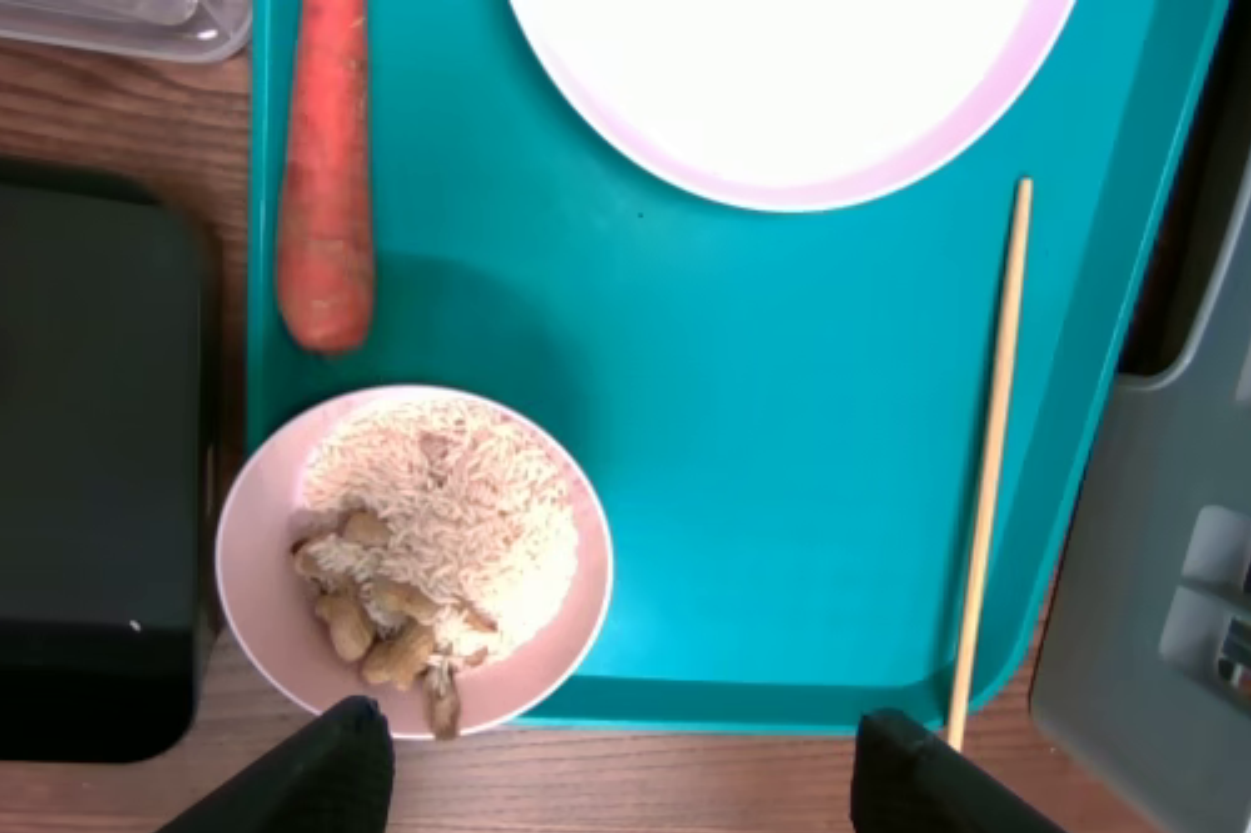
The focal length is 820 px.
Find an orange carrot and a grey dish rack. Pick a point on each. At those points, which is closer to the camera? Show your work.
Orange carrot: pixel (326, 201), depth ≈ 23.6 cm
Grey dish rack: pixel (1232, 674), depth ≈ 27.0 cm
Depths: 23.6 < 27.0
Answer: orange carrot
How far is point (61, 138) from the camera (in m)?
0.245
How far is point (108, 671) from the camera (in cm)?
29.1
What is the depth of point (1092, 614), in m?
0.318
